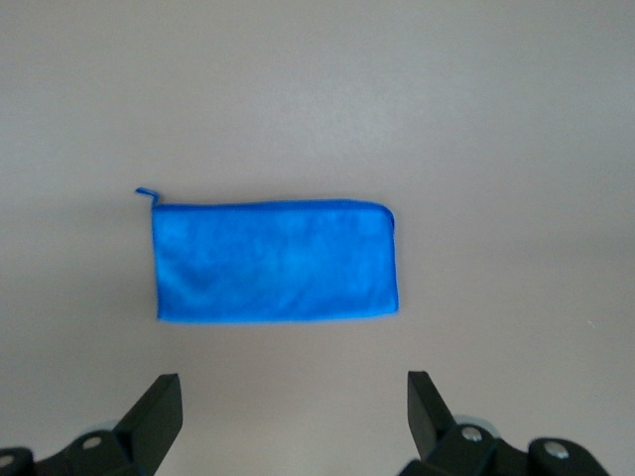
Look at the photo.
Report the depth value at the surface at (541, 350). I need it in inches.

approx. 20.4 inches

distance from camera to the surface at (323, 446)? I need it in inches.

approx. 20.8 inches

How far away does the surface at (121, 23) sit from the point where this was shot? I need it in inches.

approx. 15.9 inches

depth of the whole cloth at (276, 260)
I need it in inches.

approx. 18.4 inches

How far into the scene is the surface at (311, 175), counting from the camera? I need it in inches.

approx. 17.7 inches

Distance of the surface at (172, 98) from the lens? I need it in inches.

approx. 16.6 inches

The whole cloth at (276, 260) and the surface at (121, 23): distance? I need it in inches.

approx. 12.0 inches

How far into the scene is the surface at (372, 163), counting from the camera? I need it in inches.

approx. 17.7 inches

